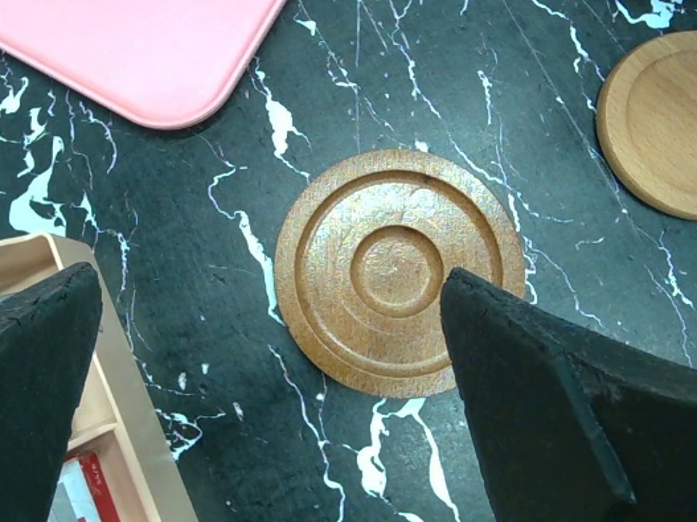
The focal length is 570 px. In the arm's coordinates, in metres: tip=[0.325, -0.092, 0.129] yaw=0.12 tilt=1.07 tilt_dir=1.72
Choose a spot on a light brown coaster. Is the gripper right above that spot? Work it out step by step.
Light brown coaster: at (394, 218)
Going straight down, the gripper lands at: (284, 296)
Offset right in the image ≈ 0.049 m
Offset up in the image ≈ 0.034 m
Image right, in the arm's axes = (cos(yaw), sin(yaw)) = (cos(0.12), sin(0.12)) = (0.993, 0.120)
Image up, in the arm's axes = (-sin(yaw), cos(yaw)) = (-0.120, 0.993)
Move = offset right · image right + offset up · image up = 0.049 · (0.993, 0.120) + 0.034 · (-0.120, 0.993) = (0.045, 0.040) m
Goal = tip + move = (0.325, -0.092) + (0.045, 0.040) = (0.370, -0.052) m
Distance to move = √(0.045² + 0.040²) = 0.060 m
Lined up (within 0.02 m)? 0.060 ≥ 0.02, so no
